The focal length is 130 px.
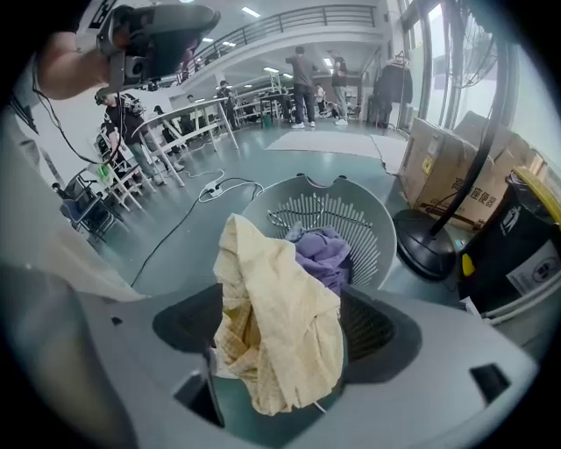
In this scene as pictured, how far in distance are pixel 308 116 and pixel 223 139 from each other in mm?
1970

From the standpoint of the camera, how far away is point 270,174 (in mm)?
1052

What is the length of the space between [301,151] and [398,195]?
1034mm

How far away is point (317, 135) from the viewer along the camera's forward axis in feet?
5.890

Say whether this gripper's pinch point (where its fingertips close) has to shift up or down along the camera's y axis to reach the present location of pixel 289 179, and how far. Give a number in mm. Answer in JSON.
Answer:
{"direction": "up", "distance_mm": 174}

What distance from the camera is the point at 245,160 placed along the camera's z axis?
1389mm

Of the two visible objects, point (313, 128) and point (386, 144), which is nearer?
point (386, 144)

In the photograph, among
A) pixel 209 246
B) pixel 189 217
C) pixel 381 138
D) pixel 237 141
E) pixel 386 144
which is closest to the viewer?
pixel 209 246

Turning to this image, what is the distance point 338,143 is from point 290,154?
2.325 ft

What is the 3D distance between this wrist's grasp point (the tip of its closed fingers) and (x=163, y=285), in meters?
0.729

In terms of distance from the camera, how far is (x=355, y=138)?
156.9 centimetres

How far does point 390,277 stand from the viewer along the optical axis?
0.408 metres

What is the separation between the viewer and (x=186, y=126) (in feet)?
12.243

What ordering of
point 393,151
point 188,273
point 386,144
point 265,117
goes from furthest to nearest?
1. point 265,117
2. point 386,144
3. point 393,151
4. point 188,273

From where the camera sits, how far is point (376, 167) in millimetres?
958

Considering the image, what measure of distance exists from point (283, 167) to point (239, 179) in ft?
1.292

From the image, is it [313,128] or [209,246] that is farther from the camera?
[313,128]

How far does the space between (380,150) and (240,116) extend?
18.214 feet

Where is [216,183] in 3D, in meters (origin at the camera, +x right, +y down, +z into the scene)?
(-0.509, -0.308, 0.997)

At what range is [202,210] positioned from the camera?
0.845 metres

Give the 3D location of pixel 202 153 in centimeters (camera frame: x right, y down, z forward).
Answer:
(-144.9, -131.3, 216.9)

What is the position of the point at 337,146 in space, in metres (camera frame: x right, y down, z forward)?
(0.690, -0.898, 1.374)

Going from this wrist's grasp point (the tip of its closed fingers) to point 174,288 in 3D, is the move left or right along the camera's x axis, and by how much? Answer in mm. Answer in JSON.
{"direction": "left", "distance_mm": 476}

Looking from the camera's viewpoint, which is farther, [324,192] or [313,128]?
[313,128]

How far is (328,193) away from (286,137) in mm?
1972

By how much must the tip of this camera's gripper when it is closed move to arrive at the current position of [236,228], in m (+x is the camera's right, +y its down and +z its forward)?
(-0.061, -0.042, 0.098)

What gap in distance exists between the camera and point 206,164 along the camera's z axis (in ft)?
5.147
